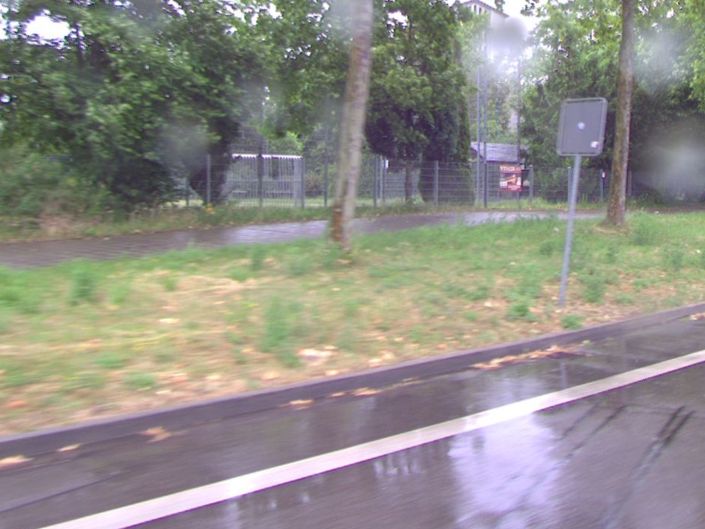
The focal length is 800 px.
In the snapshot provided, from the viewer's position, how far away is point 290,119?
22.9 m

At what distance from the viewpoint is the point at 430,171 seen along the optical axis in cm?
2667

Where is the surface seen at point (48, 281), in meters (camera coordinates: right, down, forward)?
(-3.16, 0.16, 8.59)

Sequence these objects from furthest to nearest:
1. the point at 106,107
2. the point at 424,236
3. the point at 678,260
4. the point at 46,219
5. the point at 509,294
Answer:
the point at 106,107 > the point at 46,219 > the point at 424,236 > the point at 678,260 > the point at 509,294

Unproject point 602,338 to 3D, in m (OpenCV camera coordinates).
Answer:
(2.82, 0.80, 8.85)

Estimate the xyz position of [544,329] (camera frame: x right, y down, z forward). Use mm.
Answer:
(2079, 680, 8533)

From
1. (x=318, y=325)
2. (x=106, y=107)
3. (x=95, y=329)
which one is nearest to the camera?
(x=95, y=329)

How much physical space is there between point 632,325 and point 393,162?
1662 cm

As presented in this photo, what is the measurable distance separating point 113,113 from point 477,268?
27.9 ft

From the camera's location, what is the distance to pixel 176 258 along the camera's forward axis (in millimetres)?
10490

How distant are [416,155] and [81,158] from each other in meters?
12.2

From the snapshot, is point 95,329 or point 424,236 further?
point 424,236

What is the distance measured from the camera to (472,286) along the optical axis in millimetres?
9651

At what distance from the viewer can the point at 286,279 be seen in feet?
31.0

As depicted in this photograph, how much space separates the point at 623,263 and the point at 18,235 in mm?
10249

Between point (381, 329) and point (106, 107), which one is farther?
point (106, 107)

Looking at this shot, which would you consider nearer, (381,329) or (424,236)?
(381,329)

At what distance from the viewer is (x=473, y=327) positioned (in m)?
8.30

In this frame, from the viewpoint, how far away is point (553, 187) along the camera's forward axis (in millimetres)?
30422

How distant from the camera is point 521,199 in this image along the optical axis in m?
26.6

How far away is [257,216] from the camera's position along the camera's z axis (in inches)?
724

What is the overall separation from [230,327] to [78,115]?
1190cm

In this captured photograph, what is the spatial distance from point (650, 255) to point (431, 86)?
8014mm
